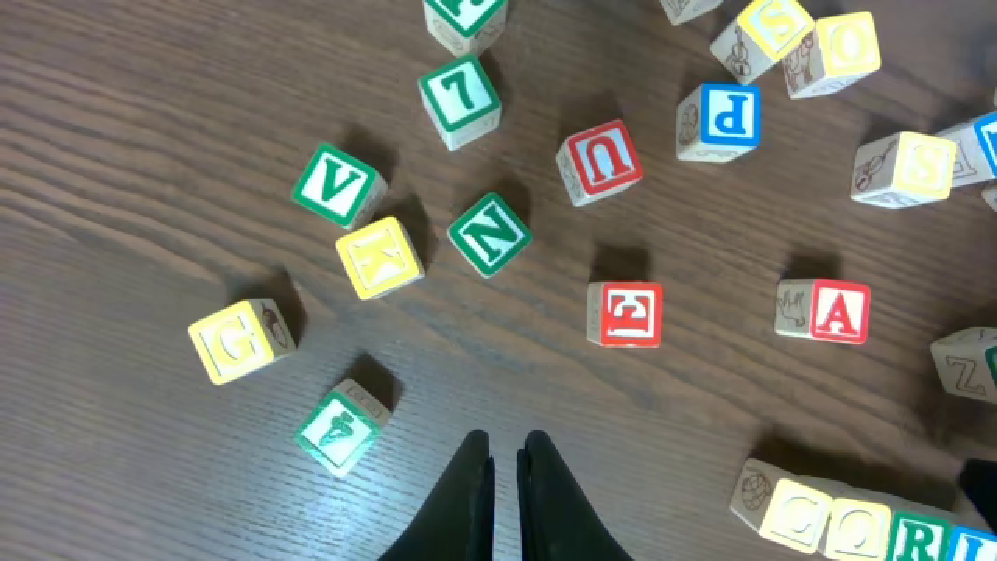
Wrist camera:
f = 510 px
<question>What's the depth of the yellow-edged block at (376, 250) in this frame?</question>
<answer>About 23.1 centimeters.</answer>
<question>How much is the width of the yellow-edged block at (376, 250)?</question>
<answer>About 3.1 centimeters.</answer>
